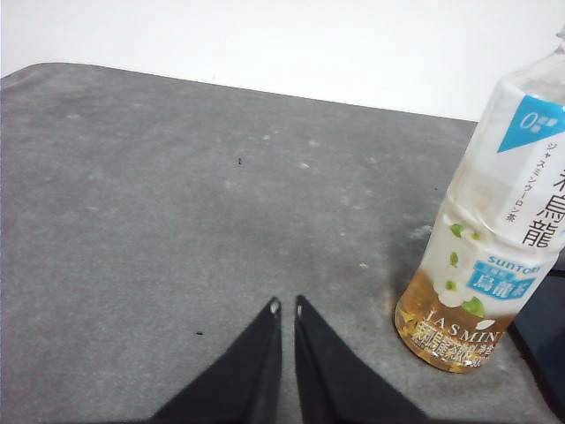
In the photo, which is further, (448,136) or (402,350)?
(448,136)

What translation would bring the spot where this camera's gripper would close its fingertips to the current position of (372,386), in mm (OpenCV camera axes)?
(14, 2, -49)

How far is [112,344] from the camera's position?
0.24 metres

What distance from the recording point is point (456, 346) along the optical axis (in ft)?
0.80

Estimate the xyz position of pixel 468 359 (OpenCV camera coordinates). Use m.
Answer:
(0.110, 0.090, 0.247)

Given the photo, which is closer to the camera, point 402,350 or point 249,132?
point 402,350

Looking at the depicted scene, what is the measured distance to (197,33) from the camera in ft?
2.14

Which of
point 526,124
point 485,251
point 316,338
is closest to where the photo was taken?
point 316,338

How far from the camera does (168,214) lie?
1.174 ft

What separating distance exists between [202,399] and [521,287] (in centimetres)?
19.5

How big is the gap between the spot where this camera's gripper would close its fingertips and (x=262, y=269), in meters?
0.19

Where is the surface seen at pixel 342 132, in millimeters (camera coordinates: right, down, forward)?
(80, -120, 595)

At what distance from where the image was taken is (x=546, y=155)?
179mm

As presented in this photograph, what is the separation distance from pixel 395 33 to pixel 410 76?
7.9cm

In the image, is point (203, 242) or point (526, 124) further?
point (203, 242)

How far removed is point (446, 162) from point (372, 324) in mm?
348

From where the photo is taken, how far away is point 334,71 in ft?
2.26

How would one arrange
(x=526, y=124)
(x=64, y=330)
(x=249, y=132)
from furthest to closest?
1. (x=249, y=132)
2. (x=64, y=330)
3. (x=526, y=124)

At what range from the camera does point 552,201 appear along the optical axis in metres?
0.18

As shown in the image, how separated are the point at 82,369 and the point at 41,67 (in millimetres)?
593

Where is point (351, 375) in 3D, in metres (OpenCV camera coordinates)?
(0.012, 0.032, 0.078)

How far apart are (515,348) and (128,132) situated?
0.45 metres

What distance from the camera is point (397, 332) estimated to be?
28.0cm

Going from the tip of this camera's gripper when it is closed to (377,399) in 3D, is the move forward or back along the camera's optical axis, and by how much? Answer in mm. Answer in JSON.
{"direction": "back", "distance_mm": 53}

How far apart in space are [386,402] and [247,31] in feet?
2.20

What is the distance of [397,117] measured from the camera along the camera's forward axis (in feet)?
2.27

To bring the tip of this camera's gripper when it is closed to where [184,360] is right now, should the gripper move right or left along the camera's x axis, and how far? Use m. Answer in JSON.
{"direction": "left", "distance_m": 0.063}
